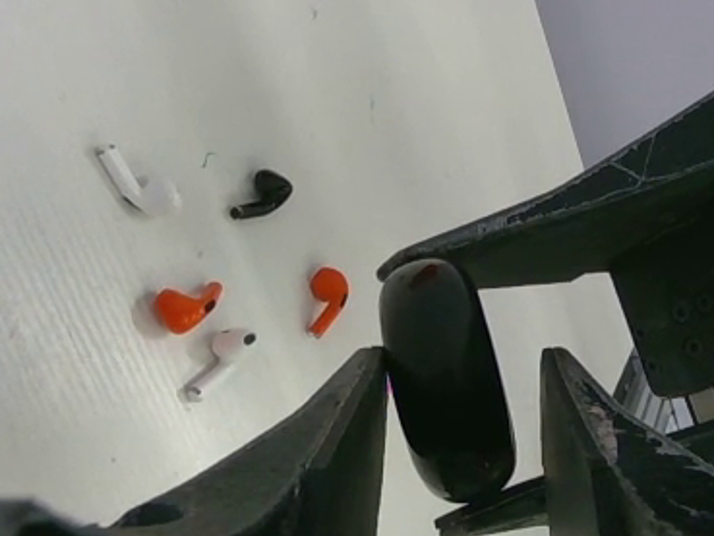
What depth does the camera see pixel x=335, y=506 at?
8.6 centimeters
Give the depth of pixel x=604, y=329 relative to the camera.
69.2 centimeters
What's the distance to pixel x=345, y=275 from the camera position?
36.8 centimeters
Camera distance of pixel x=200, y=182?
30.2 centimeters
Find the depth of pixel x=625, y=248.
18.9 centimeters
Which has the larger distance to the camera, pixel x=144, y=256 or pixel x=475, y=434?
Pixel x=144, y=256
